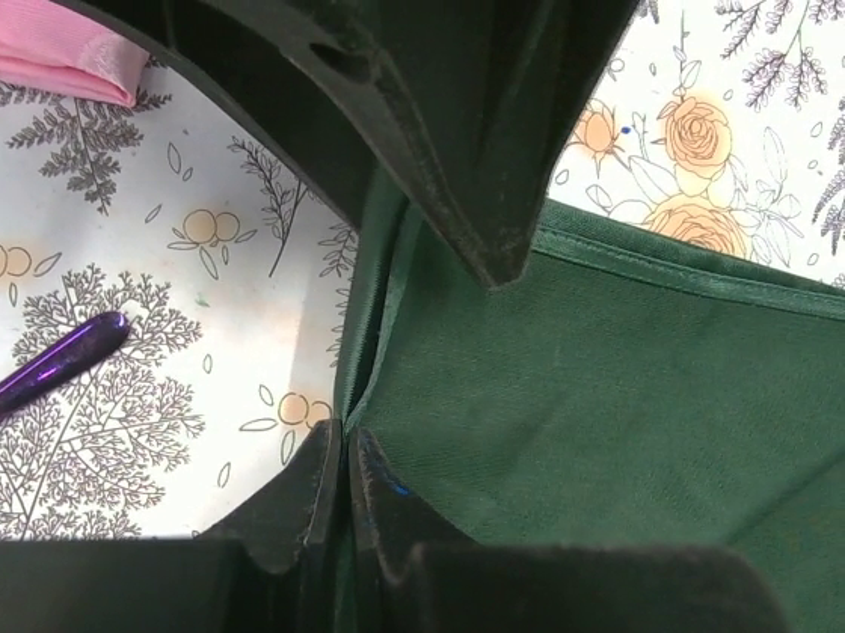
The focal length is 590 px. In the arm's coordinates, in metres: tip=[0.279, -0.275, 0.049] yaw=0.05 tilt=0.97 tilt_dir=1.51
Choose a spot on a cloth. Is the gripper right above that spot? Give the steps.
Cloth: pixel (35, 44)
Spot straight below the gripper: (331, 435)
Offset right in the image ≈ -0.083 m
Offset up in the image ≈ 0.104 m
Image right, in the arm's axes = (cos(yaw), sin(yaw)) = (cos(0.05), sin(0.05)) = (0.999, 0.050)
Image up, in the arm's axes = (-sin(yaw), cos(yaw)) = (-0.050, 0.999)
Move = offset right × image right + offset up × image up = -0.083 × (0.999, 0.050) + 0.104 × (-0.050, 0.999) = (-0.088, 0.100) m
Target = tip + move = (0.279, -0.275) + (-0.088, 0.100) = (0.191, -0.175) m
Distance to move = √((-0.088)² + 0.100²) = 0.133 m
Lined up (within 0.02 m)? 0.133 ≥ 0.02, so no
